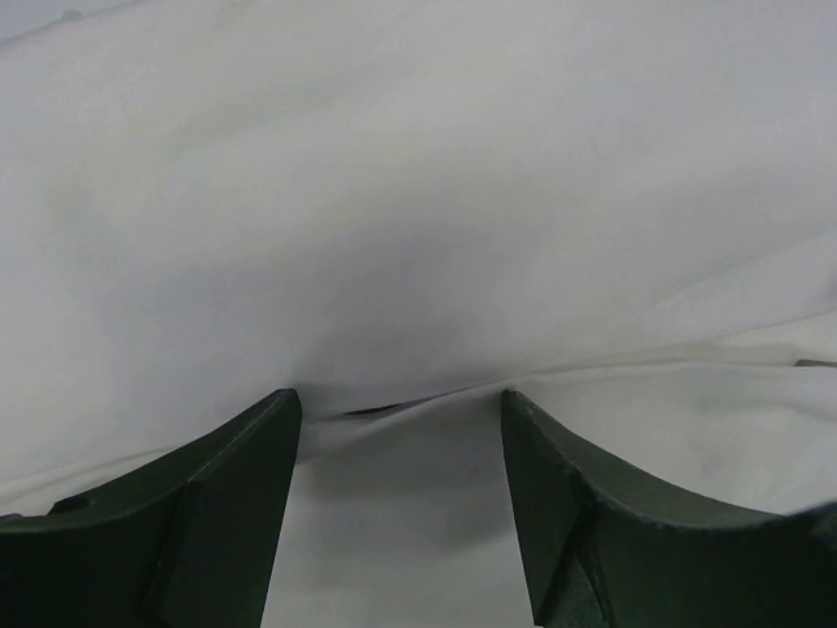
How far should the end effector advance along its axis to be level with the white cloth near (358, 203) in centimeters? 4.1
Tell me which way, left or right, the TCP should go for the white cloth near (358, 203). left
